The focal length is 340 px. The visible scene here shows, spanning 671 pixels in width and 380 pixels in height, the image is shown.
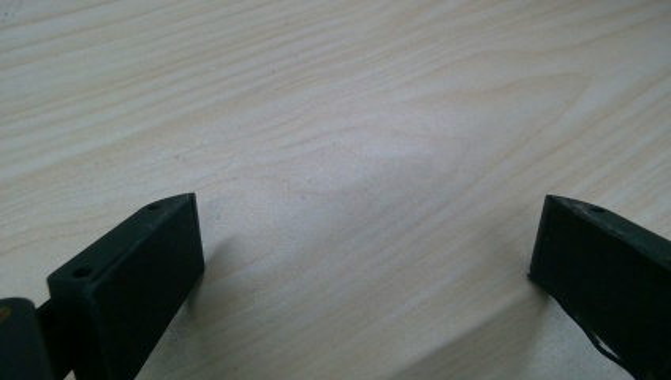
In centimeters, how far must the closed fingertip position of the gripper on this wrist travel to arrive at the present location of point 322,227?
1.7

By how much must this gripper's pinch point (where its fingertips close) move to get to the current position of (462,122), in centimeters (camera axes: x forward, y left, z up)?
(0.6, -3.5, 3.1)

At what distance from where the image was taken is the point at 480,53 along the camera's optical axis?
13.4 centimetres

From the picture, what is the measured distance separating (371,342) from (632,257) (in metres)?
0.059

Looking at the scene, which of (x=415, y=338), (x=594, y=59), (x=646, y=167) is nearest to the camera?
(x=415, y=338)

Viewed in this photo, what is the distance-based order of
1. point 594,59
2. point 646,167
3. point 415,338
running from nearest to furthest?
point 415,338 < point 646,167 < point 594,59

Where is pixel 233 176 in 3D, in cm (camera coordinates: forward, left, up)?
(11.1, 3.3, 0.4)

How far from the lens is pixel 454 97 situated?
124mm

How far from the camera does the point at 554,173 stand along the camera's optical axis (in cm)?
11.0

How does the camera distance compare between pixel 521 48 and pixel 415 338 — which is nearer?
pixel 415 338

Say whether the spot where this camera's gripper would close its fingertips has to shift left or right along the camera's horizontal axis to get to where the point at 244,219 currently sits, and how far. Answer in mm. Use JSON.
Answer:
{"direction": "left", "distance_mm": 37}

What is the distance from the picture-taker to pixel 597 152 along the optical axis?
0.113 m

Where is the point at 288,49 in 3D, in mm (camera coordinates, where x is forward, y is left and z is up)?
(136, 19, 56)

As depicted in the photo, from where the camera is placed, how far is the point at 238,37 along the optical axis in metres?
0.139

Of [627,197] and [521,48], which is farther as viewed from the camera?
[521,48]

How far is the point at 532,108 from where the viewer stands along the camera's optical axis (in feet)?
0.399

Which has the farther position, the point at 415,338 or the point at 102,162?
the point at 102,162

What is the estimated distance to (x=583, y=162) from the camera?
0.367 ft

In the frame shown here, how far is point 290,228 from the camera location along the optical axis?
4.06 inches

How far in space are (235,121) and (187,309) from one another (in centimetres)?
6.3

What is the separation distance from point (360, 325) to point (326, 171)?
0.048 m

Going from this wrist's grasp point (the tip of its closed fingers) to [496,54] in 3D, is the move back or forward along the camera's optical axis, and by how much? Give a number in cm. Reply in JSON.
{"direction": "forward", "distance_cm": 2.0}

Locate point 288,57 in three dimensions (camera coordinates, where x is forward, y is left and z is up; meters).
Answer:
(0.134, 0.018, 0.052)

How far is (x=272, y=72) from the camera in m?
0.131

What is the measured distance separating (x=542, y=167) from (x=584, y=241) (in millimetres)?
47

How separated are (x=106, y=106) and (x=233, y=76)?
47 millimetres
